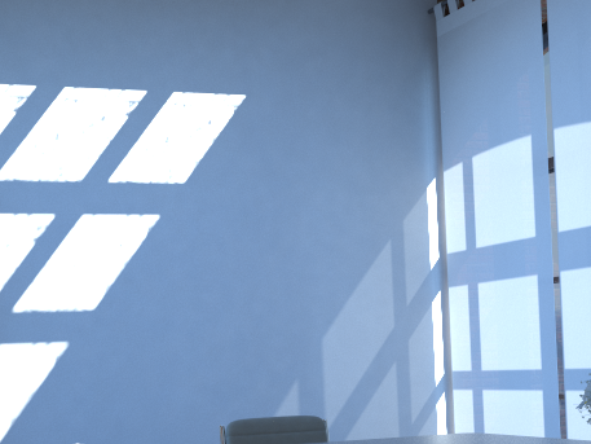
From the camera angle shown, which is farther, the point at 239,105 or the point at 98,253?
the point at 239,105

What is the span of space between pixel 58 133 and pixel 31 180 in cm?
37

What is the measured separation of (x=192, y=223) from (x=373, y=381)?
5.84ft

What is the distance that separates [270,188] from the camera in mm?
8245

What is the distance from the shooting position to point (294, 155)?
27.4 feet

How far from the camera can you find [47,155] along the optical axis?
298 inches

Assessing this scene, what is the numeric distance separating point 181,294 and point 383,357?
163 centimetres

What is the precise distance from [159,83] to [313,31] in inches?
49.8

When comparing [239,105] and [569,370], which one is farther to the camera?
[239,105]

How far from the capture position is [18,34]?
7608mm

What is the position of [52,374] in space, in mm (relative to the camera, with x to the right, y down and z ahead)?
(-1598, 997, 7393)

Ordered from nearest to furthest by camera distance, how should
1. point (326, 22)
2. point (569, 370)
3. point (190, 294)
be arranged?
point (569, 370) < point (190, 294) < point (326, 22)

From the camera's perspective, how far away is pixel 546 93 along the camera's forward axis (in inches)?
339

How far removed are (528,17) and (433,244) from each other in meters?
1.79

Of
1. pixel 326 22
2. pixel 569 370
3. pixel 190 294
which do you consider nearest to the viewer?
pixel 569 370

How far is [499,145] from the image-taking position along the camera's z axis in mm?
8125

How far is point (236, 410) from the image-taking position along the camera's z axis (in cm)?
791

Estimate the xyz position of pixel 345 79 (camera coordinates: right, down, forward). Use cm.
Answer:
(36, -103, 861)

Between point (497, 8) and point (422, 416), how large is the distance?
2.93 m

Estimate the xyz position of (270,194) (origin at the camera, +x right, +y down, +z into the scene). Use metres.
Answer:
(-0.18, -0.19, 8.24)

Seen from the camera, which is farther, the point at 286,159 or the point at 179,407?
the point at 286,159

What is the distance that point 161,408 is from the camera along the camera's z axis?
768 centimetres

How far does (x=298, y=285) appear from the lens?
8237 millimetres
